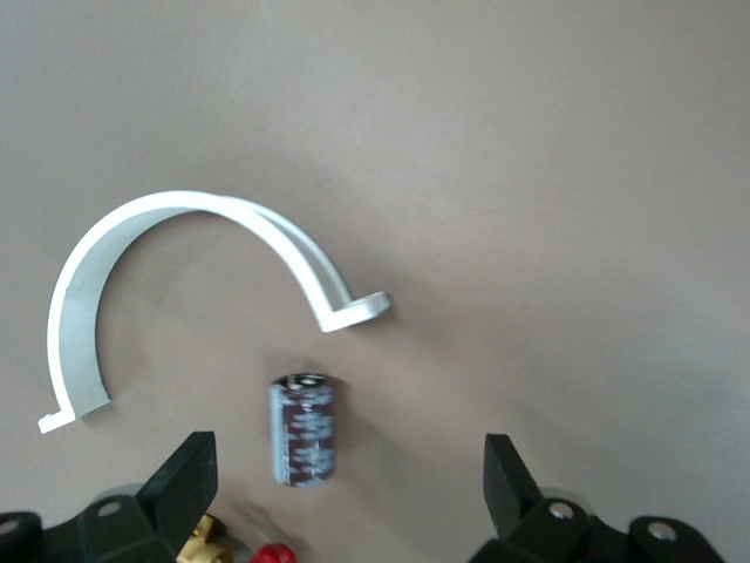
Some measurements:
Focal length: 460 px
Only counting the approach direction, the electrolytic capacitor is forward of the fingertip plane by 5 centimeters.
Relative to the end effector, the electrolytic capacitor falls on the left.
